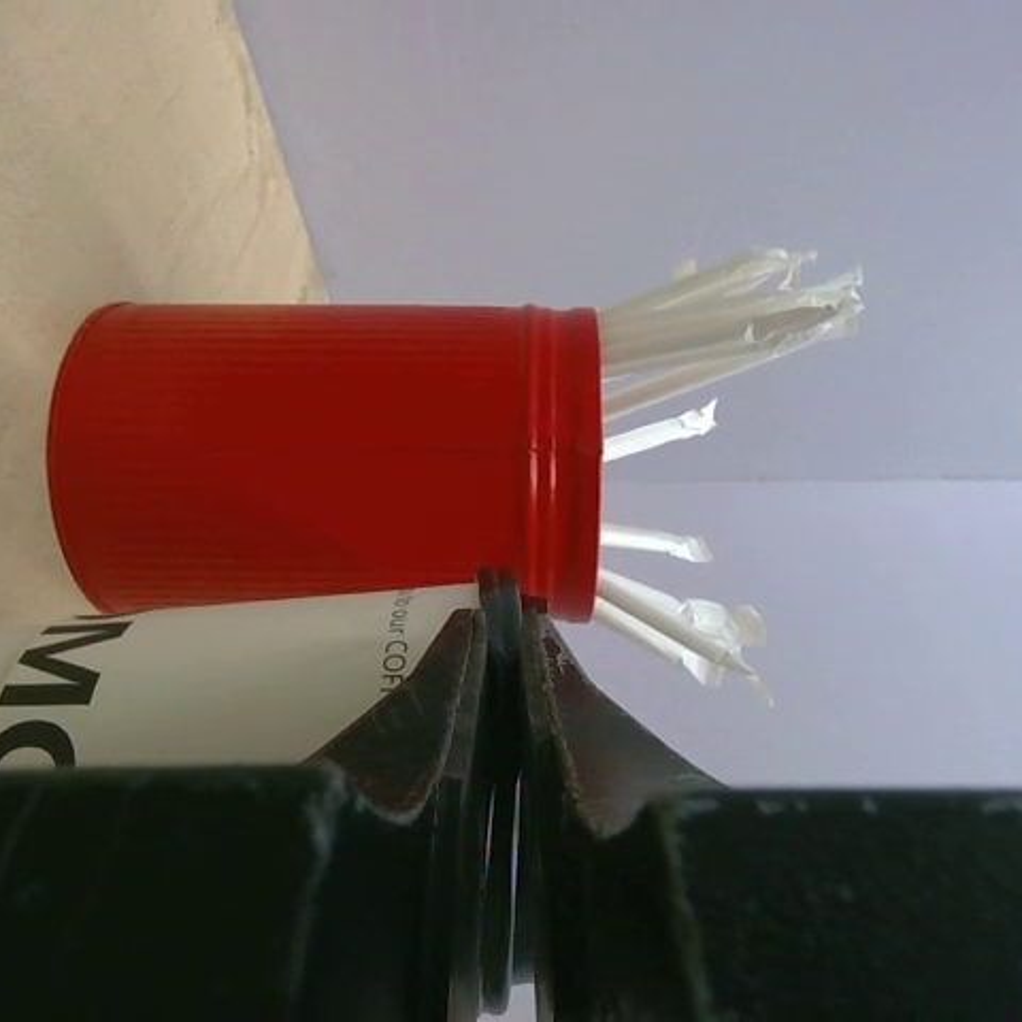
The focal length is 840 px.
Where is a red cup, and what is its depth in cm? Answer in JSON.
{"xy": [250, 452], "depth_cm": 23.1}
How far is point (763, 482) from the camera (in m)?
0.777
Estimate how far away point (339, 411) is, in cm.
23.2
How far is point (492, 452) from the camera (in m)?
0.228
